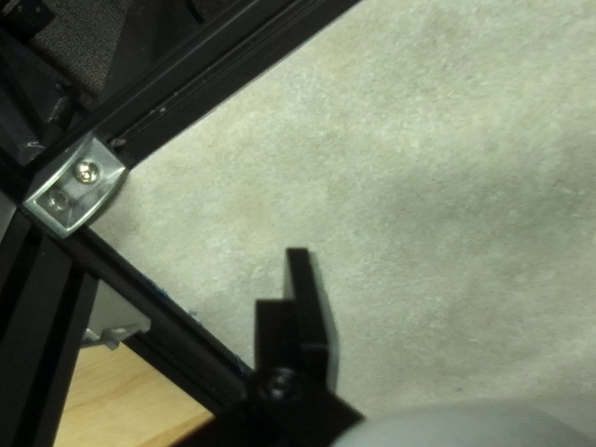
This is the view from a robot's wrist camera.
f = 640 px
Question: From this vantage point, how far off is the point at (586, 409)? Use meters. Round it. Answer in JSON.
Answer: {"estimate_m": 0.08}

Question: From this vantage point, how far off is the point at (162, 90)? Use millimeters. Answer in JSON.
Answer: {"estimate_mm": 215}

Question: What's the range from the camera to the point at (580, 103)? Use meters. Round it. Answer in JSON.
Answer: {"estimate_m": 0.23}

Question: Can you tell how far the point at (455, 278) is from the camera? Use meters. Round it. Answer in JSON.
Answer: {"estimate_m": 0.27}

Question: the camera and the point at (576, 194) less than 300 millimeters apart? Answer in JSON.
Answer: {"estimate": true}

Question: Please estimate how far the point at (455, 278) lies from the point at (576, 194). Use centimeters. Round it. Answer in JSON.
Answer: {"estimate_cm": 5}

